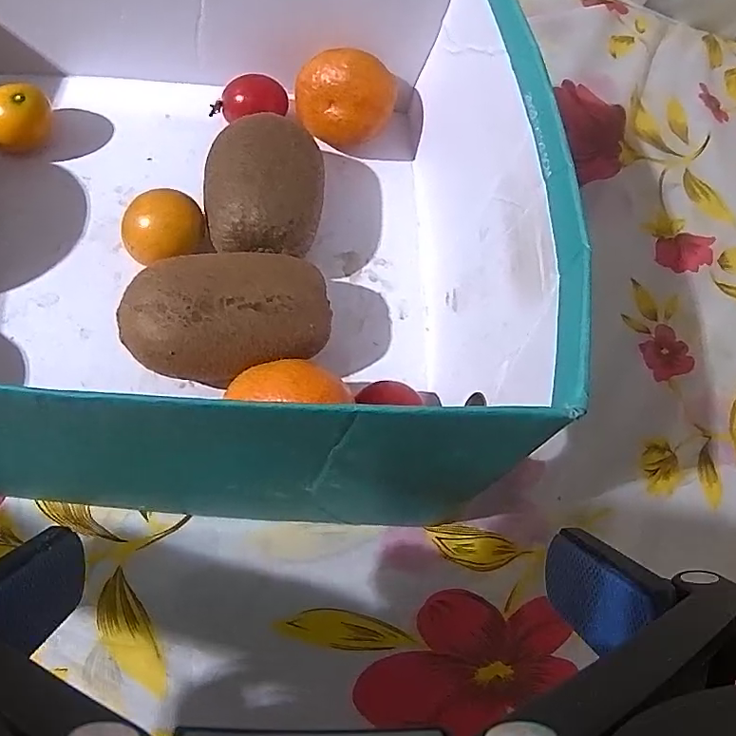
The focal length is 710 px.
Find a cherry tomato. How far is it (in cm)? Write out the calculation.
Pixel: (256, 95)
Edges: (220, 100), (286, 92)
Apparent size = √((286 - 220)² + (100 - 92)²) = 66 px
Physical size ≈ 3.0 cm
Depth = focal length × physical size / apparent size = 710 × 3.0 / 66 = 32.3 cm
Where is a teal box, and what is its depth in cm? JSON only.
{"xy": [133, 444], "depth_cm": 16.5}
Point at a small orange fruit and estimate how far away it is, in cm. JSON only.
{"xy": [14, 118], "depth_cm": 26.8}
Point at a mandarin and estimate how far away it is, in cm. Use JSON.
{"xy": [347, 95], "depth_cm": 28.9}
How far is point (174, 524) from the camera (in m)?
0.237
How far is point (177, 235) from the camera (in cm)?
25.7
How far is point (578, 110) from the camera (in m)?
0.357
